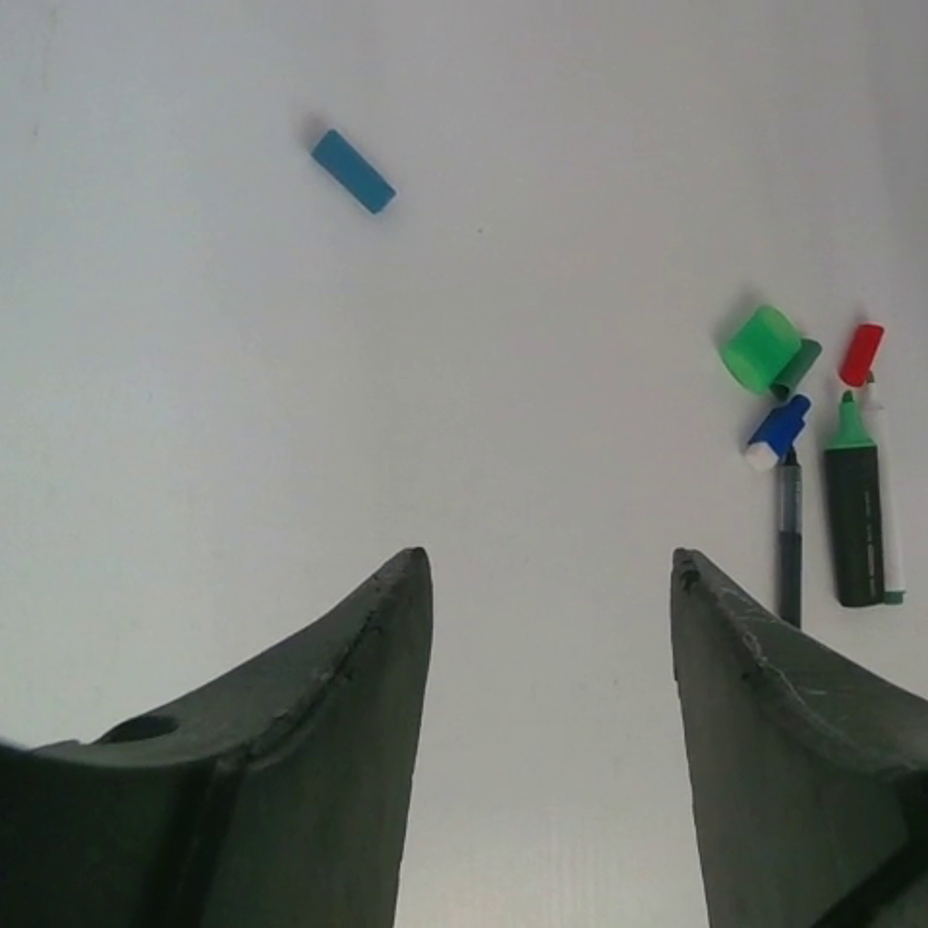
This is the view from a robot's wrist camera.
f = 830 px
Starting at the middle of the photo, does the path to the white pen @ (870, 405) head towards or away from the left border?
Away from
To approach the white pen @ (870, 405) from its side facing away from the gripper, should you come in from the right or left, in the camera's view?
Right
